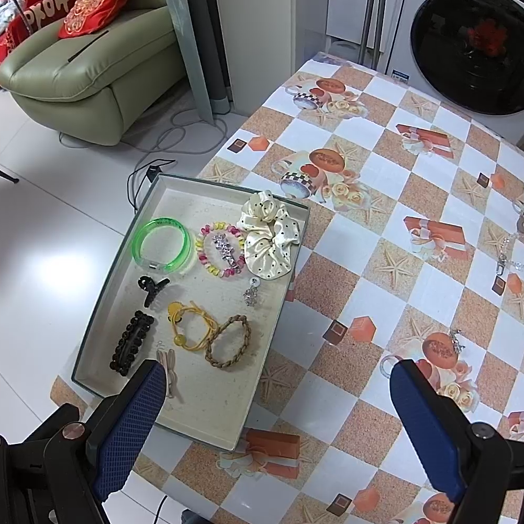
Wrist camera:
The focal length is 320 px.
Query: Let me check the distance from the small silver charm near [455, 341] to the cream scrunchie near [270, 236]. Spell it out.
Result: Twenty-six centimetres.
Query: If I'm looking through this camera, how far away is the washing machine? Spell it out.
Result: Sixty-three centimetres.
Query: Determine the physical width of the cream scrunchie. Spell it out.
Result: Seven centimetres.
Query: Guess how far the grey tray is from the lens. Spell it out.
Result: Thirty-four centimetres.
